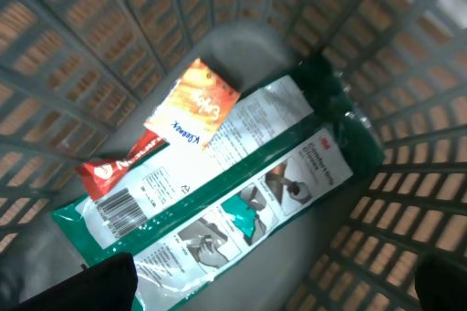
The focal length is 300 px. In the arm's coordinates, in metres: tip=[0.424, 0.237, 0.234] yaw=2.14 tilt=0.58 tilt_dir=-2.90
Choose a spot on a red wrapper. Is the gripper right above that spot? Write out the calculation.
Red wrapper: pixel (100, 173)
Spot straight below the gripper: (230, 217)
Gap right in the image ~ -0.113 m
Gap up in the image ~ 0.039 m
Image right, in the arm's axes = (cos(yaw), sin(yaw)) = (cos(2.14), sin(2.14)) = (-0.539, 0.842)
Image up, in the arm's axes = (-sin(yaw), cos(yaw)) = (-0.842, -0.539)
Move = gap right * image right + gap up * image up = -0.113 * (-0.539, 0.842) + 0.039 * (-0.842, -0.539) = (0.028, -0.116) m
Target = tip + move = (0.424, 0.237) + (0.028, -0.116) = (0.452, 0.121) m
Length of the move = sqrt(0.028**2 + (-0.116)**2) = 0.119 m
Lined up (within 0.02 m)? 0.119 >= 0.02, so no
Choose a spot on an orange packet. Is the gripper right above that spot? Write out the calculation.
Orange packet: pixel (185, 119)
Spot straight below the gripper: (230, 217)
Gap right in the image ~ -0.043 m
Gap up in the image ~ 0.085 m
Image right, in the arm's axes = (cos(yaw), sin(yaw)) = (cos(2.14), sin(2.14)) = (-0.539, 0.842)
Image up, in the arm's axes = (-sin(yaw), cos(yaw)) = (-0.842, -0.539)
Move = gap right * image right + gap up * image up = -0.043 * (-0.539, 0.842) + 0.085 * (-0.842, -0.539) = (-0.048, -0.082) m
Target = tip + move = (0.424, 0.237) + (-0.048, -0.082) = (0.376, 0.155) m
Length of the move = sqrt((-0.048)**2 + (-0.082)**2) = 0.095 m
Lined up (within 0.02 m)? 0.095 >= 0.02, so no
